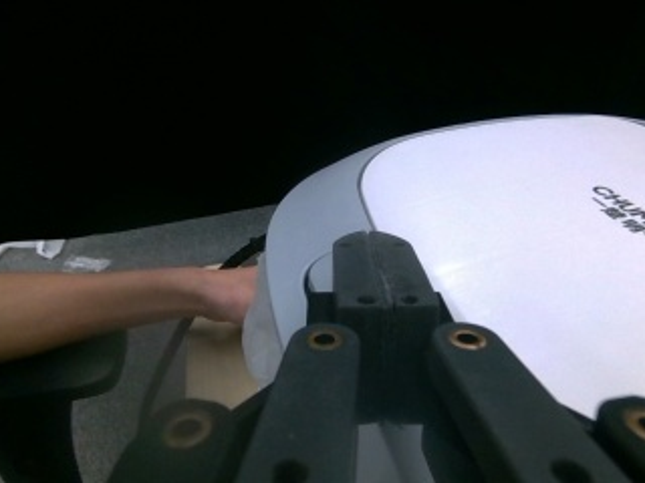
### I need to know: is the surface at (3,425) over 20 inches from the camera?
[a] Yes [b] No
b

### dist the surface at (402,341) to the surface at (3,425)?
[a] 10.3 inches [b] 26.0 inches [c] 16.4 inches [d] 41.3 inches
c

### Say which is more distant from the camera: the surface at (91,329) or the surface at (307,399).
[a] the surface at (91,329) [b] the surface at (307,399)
a

